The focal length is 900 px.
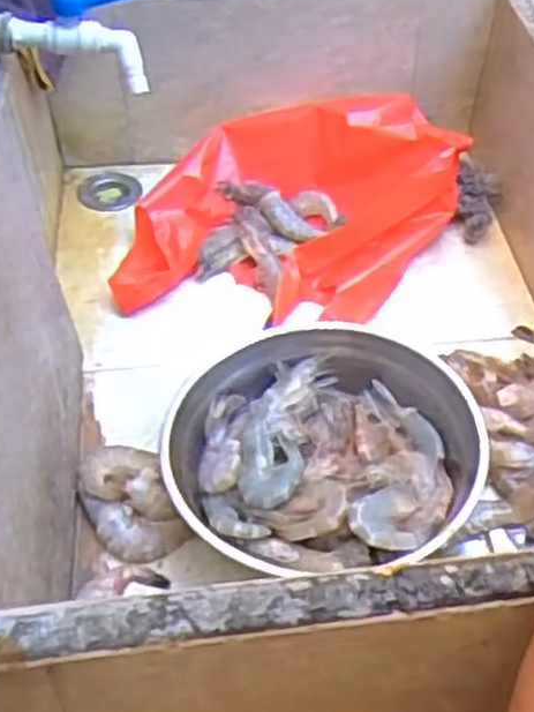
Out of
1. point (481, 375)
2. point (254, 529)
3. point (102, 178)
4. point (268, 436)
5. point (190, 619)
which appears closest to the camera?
point (190, 619)

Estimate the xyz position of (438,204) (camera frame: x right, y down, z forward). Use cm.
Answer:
(16.6, -14.6, 85.0)

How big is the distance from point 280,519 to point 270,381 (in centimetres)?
13.5

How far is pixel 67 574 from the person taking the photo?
617mm

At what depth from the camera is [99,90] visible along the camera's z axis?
0.909 m

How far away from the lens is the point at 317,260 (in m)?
0.819

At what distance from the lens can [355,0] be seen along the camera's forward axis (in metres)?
0.863

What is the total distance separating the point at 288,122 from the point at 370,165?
0.091 metres

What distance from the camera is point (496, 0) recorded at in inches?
34.59

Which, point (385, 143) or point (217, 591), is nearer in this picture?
point (217, 591)

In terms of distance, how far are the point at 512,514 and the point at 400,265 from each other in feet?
0.879

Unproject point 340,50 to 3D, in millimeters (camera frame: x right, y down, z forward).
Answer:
(76, -315, 909)

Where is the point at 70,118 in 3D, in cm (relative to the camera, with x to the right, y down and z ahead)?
(-20.0, -24.4, 92.6)

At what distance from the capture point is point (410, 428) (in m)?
0.695

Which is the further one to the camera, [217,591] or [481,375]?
[481,375]

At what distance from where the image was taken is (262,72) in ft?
3.023

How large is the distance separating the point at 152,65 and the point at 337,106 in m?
0.190

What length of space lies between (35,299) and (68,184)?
35.4 cm

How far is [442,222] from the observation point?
864 mm

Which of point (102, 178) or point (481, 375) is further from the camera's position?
point (102, 178)

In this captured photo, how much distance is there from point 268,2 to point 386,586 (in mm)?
629

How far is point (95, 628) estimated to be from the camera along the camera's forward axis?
0.410 metres

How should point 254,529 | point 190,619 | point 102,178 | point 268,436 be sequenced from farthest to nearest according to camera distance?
point 102,178 > point 268,436 > point 254,529 > point 190,619
